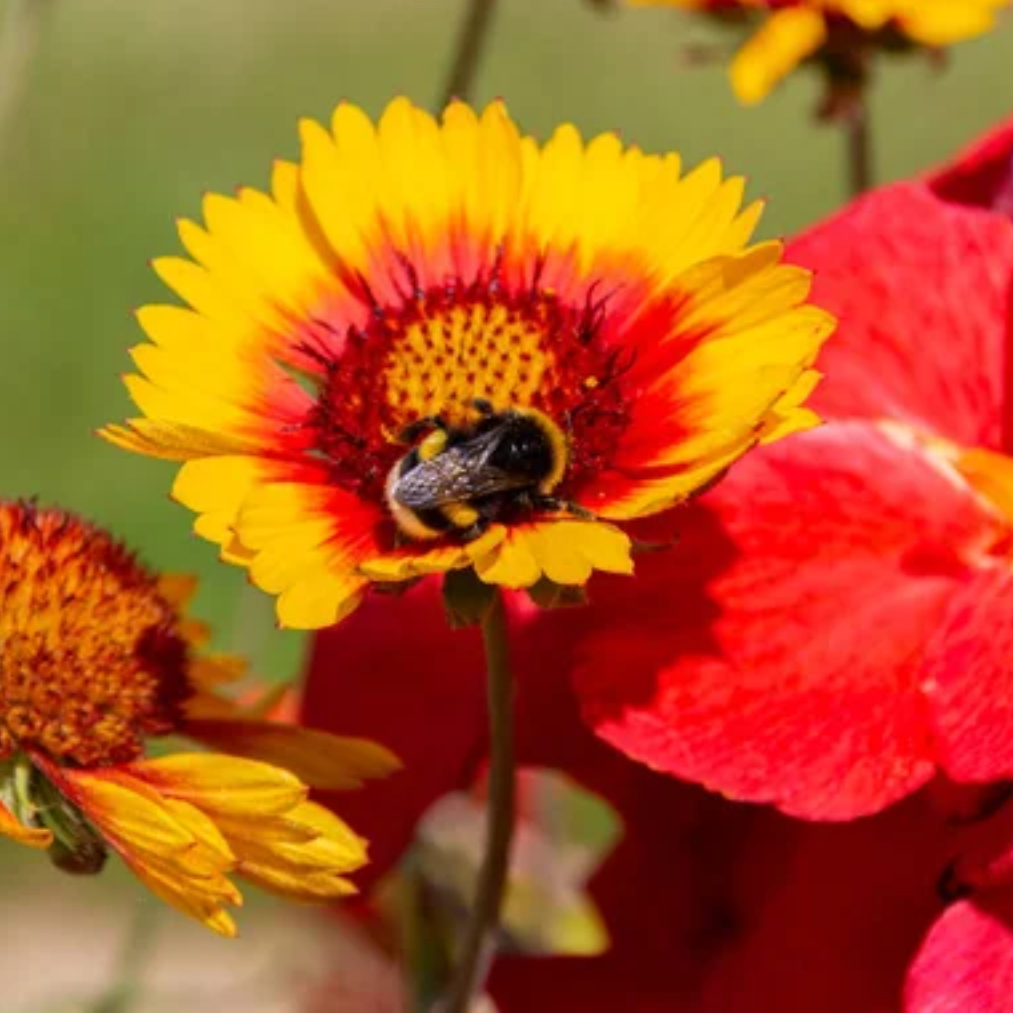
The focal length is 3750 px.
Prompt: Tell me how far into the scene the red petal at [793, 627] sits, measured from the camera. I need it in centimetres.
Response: 33.7

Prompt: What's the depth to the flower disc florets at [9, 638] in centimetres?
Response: 32.4

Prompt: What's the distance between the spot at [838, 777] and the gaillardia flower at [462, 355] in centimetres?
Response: 4.9

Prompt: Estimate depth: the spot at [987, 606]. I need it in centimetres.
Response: 33.6

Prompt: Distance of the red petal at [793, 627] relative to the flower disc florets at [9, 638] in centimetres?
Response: 7.0

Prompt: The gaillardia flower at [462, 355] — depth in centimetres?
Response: 33.0

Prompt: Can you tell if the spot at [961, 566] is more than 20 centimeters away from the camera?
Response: yes

